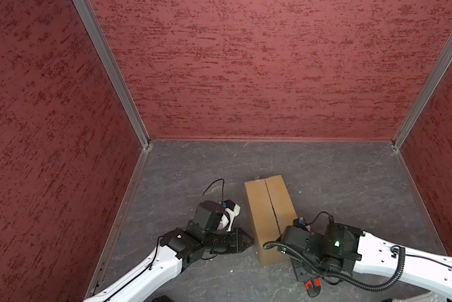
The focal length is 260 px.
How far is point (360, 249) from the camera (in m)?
0.470
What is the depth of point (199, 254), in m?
0.605
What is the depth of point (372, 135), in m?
1.254
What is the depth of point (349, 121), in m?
1.185
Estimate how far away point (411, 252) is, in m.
0.455
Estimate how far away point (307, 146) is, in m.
1.224
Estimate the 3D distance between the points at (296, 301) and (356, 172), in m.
0.585
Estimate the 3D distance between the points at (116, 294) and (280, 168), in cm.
78.5
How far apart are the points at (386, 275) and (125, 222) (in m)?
0.886
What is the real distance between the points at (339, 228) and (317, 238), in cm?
6.1
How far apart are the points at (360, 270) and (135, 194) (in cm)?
90.1
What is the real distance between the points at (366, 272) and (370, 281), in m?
0.441
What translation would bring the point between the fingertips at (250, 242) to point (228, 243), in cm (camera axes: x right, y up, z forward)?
-5.3, 2.4, -9.2
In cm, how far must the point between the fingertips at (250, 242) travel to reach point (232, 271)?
14.6
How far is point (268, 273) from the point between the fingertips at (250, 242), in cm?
14.7
